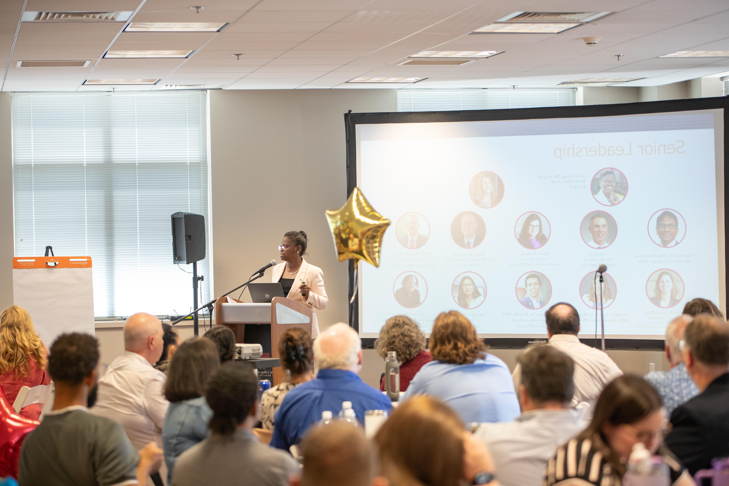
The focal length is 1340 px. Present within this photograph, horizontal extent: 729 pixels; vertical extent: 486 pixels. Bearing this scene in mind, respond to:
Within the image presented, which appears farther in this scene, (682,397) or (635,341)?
(635,341)

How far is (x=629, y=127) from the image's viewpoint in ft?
41.9

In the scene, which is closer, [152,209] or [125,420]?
[125,420]

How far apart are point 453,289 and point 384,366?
91.7 inches

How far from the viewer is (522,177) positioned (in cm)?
1316

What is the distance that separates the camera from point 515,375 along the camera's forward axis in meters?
7.46

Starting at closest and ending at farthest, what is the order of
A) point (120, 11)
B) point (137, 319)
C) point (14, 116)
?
point (137, 319) < point (120, 11) < point (14, 116)

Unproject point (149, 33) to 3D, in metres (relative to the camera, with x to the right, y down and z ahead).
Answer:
(-1.59, -1.55, 9.91)

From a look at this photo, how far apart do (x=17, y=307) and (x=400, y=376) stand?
2814mm

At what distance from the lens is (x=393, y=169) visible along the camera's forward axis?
44.3 ft

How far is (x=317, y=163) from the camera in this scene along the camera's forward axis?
50.7 feet

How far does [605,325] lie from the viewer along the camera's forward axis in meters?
12.9

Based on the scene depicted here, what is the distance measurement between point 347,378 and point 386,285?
7.78 metres

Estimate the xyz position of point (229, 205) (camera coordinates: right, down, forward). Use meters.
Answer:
(-1.51, -0.42, 15.05)

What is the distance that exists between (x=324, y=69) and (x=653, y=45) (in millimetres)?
3193

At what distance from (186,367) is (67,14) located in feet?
14.0

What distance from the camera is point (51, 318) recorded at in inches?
517

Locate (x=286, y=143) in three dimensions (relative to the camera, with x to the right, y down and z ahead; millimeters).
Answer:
(-890, -1142, 15328)

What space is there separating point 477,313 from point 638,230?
1771 mm

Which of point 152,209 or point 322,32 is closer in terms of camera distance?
point 322,32

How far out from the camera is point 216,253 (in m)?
15.0

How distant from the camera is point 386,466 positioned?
2.78 metres

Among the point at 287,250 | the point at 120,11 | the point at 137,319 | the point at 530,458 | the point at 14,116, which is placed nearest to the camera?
the point at 530,458
